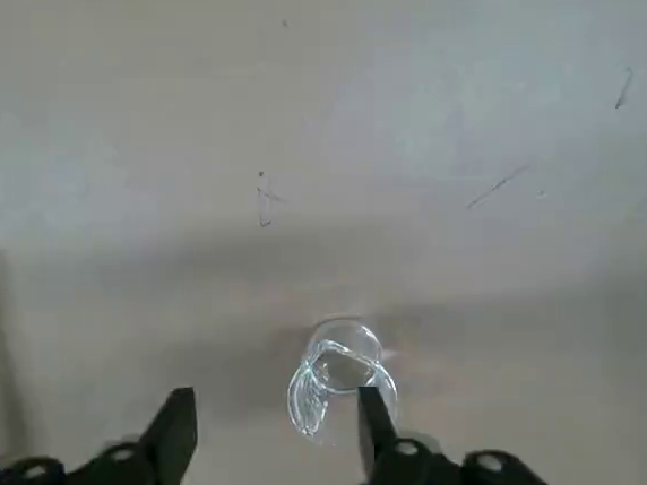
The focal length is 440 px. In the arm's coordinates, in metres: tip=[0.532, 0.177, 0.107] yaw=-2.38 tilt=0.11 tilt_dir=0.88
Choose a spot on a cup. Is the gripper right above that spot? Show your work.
Cup: pixel (336, 379)
Going straight down, the gripper lands at: (308, 320)
Offset right in the picture ≈ 0.016 m
Offset up in the picture ≈ -0.035 m
Picture right, in the arm's axes = (cos(yaw), sin(yaw)) = (cos(-2.38), sin(-2.38)) = (-0.724, -0.690)
Picture up, in the arm's axes = (-sin(yaw), cos(yaw)) = (0.690, -0.724)
Move = offset right × picture right + offset up × picture up = 0.016 × (-0.724, -0.690) + (-0.035) × (0.690, -0.724) = (-0.036, 0.014) m
Target = tip + move = (0.532, 0.177) + (-0.036, 0.014) = (0.496, 0.191) m
Distance to move = √((-0.036)² + 0.014²) = 0.039 m
Lined up (within 0.02 m)? 0.039 ≥ 0.02, so no
